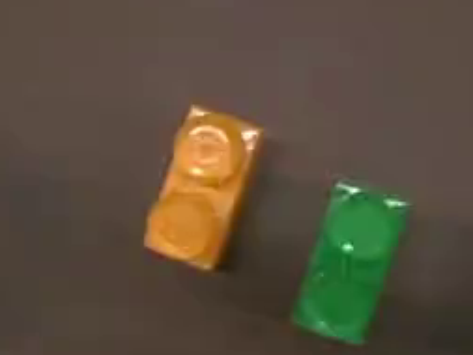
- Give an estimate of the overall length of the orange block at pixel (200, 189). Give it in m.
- 0.059 m.
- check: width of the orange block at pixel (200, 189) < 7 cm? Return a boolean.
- True
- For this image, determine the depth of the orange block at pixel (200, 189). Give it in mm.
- 290 mm.
